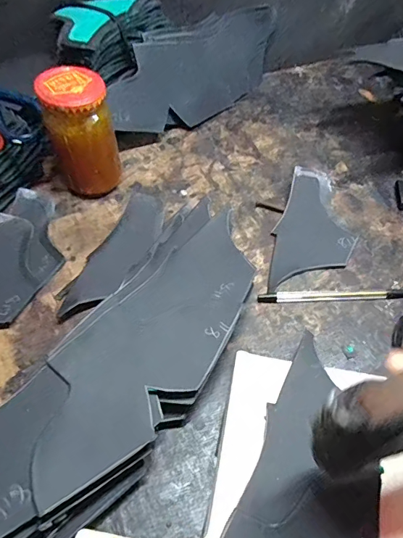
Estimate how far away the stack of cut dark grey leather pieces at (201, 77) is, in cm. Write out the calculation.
Edges: (107, 98), (266, 54)
True span ~ 20.2 cm
Span in pixels = sqrt((266 - 107)**2 + (98 - 54)**2) = 165 px
Focal length ~ 430 px
Distance = focal length * true span / span in pixels = 430 * 20.2 / 165 = 52.6 cm
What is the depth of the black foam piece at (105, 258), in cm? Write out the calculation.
Edges: (153, 196), (62, 320)
True span ~ 14.6 cm
Span in pixels = sqrt((153 - 62)**2 + (320 - 196)**2) = 154 px
Distance = focal length * true span / span in pixels = 430 * 14.6 / 154 = 40.8 cm
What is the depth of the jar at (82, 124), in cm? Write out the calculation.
Edges: (62, 66), (103, 196)
True span ~ 13.4 cm
Span in pixels = sqrt((103 - 62)**2 + (196 - 66)**2) = 136 px
Distance = focal length * true span / span in pixels = 430 * 13.4 / 136 = 42.4 cm
